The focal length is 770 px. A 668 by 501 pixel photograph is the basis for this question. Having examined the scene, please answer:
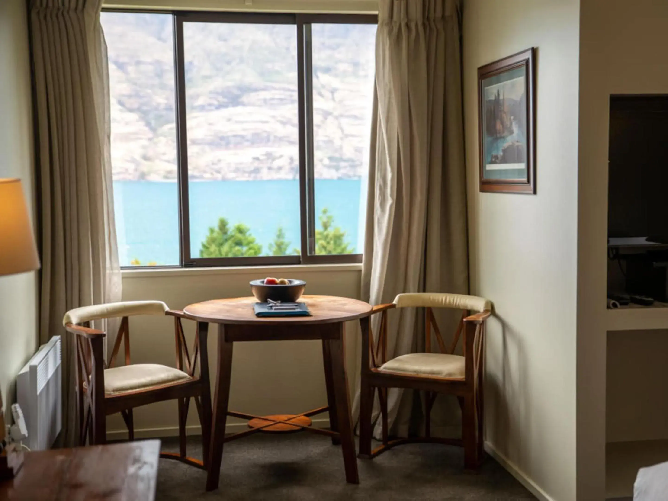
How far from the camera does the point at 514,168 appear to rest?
3566 millimetres

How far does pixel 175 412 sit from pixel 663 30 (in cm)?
305

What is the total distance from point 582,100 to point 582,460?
4.65 ft

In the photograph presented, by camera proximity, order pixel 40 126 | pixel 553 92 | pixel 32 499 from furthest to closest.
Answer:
pixel 40 126, pixel 553 92, pixel 32 499

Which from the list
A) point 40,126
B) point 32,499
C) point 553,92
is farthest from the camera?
point 40,126

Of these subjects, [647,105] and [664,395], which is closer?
[647,105]

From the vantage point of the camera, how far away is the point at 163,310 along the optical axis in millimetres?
3896

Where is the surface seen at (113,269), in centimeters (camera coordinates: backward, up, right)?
(-404, -10, -115)

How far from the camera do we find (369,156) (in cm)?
427

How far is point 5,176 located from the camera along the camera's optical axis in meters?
3.26

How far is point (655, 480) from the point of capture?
1.94 metres

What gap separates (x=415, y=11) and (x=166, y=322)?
2159mm

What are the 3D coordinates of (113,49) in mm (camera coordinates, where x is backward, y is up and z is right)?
(-4164, 1085, -1190)

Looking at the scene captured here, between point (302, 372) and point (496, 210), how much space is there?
56.2 inches

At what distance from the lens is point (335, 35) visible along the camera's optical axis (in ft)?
14.3

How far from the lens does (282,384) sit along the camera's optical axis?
436 cm

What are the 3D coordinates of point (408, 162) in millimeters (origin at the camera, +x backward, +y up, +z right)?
(-4160, 473, 399)

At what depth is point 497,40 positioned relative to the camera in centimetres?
376

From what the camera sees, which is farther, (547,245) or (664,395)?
(664,395)

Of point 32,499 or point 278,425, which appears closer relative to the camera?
point 32,499

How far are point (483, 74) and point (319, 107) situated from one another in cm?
96

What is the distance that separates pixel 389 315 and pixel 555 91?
1.58 meters

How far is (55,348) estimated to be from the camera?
3.70 metres
